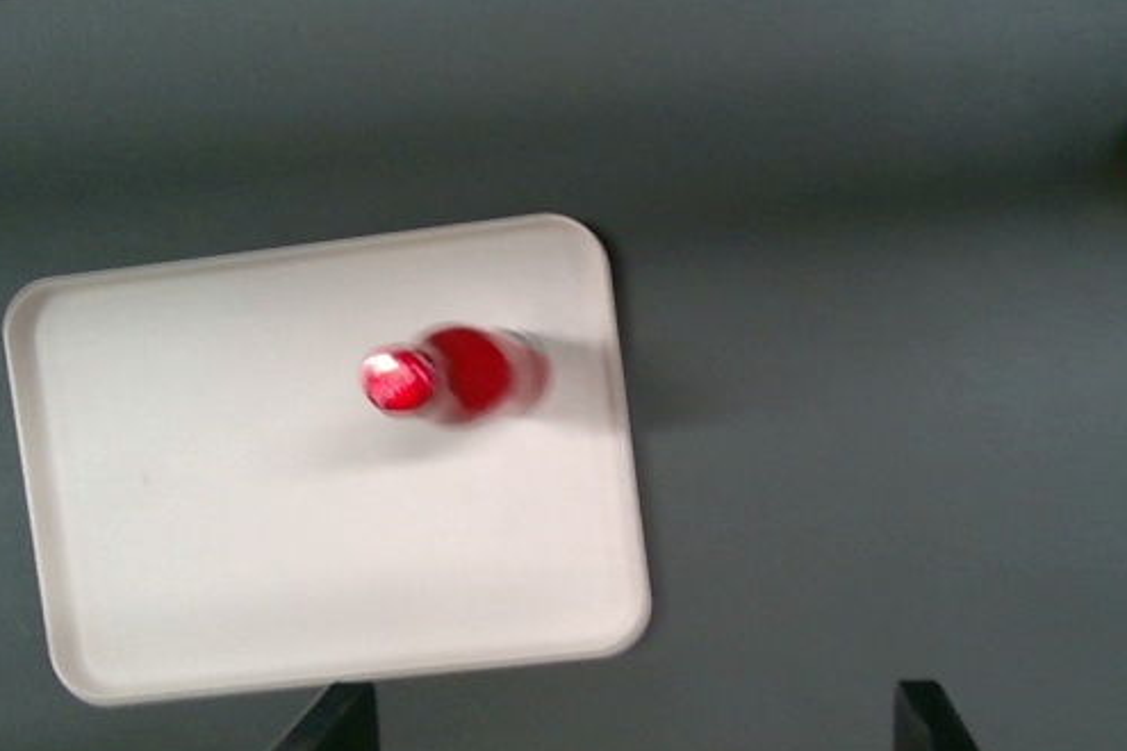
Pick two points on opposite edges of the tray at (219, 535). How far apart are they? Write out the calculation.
True span ≈ 38.6 cm
Edge pixels: (28, 504), (629, 429)
Span in pixels = sqrt((629 - 28)^2 + (504 - 429)^2) = 606 px
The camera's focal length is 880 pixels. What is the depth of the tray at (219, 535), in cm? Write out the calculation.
Depth = focal length * true span / span in pixels = 880 * 38.6 / 606 = 56.1 cm
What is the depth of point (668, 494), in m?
0.539
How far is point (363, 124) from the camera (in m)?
0.539
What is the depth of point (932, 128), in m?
0.528
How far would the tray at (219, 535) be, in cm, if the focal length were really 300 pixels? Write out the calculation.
Depth = focal length * true span / span in pixels = 300 * 38.6 / 606 = 19.1 cm
